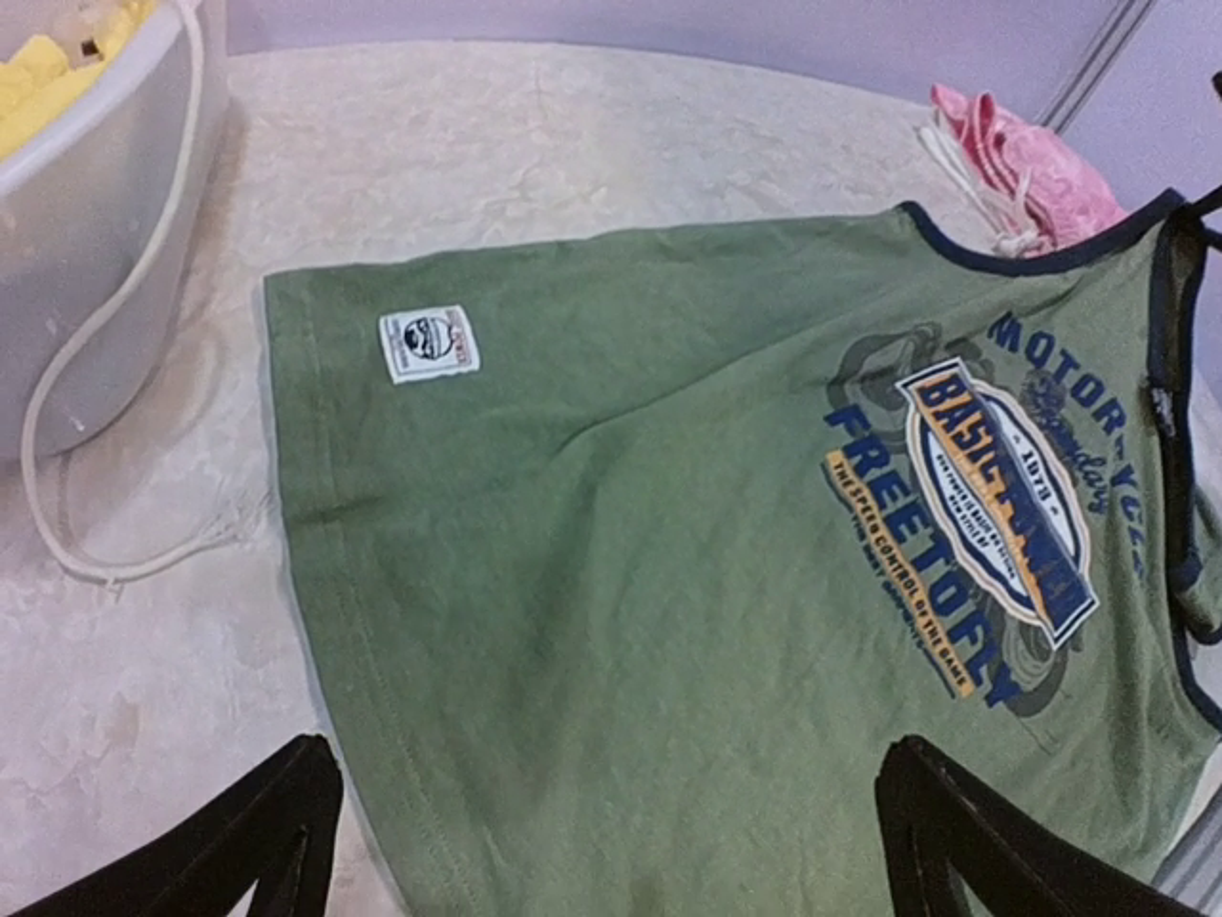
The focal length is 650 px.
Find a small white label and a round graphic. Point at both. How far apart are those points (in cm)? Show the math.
Small white label: pixel (430, 344), depth ≈ 28.7 cm
Round graphic: pixel (993, 505), depth ≈ 31.9 cm
Gap in the image plane ≈ 30.7 cm
Depth gap = 31.9 - 28.7 = 3.2 cm
Distance = √(gap in the image plane² + depth gap²) = √(30.7² + 3.2²) = 30.9 cm
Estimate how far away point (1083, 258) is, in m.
0.380
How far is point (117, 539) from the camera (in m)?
0.209
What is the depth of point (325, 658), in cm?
21.1
